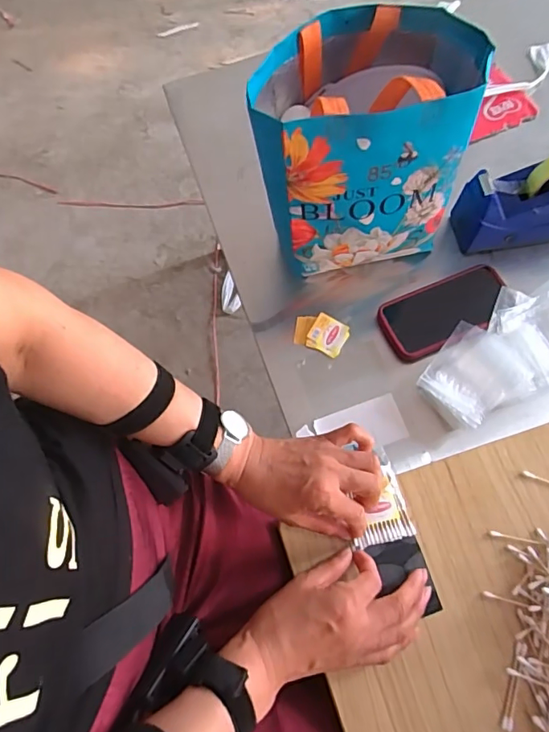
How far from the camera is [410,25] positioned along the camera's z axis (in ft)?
1.762

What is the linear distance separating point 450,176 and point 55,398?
1.574ft

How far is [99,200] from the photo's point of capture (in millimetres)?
1365

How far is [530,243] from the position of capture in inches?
27.34

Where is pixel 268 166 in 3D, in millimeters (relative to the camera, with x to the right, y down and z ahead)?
(-8, -216, 539)

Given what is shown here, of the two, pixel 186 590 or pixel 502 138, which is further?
pixel 502 138

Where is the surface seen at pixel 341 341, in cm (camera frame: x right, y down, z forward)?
(8.7, -3.2, 65.1)

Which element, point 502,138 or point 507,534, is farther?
point 502,138

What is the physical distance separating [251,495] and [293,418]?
175 millimetres

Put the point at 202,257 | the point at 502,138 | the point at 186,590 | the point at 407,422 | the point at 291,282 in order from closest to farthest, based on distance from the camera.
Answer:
1. the point at 186,590
2. the point at 407,422
3. the point at 291,282
4. the point at 502,138
5. the point at 202,257

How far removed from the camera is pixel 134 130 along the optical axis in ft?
4.813

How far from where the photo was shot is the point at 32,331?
0.351m

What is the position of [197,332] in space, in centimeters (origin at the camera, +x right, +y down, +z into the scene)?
(-19.1, -8.1, 120.9)

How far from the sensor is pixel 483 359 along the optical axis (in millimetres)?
609

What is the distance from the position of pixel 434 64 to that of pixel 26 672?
646mm

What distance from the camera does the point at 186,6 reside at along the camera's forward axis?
1.643 metres

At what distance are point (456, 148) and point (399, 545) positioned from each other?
0.419 metres

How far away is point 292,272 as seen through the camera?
685mm

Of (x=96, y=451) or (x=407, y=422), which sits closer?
(x=96, y=451)

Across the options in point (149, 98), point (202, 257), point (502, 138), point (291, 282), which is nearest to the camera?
point (291, 282)

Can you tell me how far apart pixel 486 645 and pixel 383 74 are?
598mm

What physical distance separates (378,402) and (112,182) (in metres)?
1.184

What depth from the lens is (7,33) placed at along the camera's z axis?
1664 millimetres
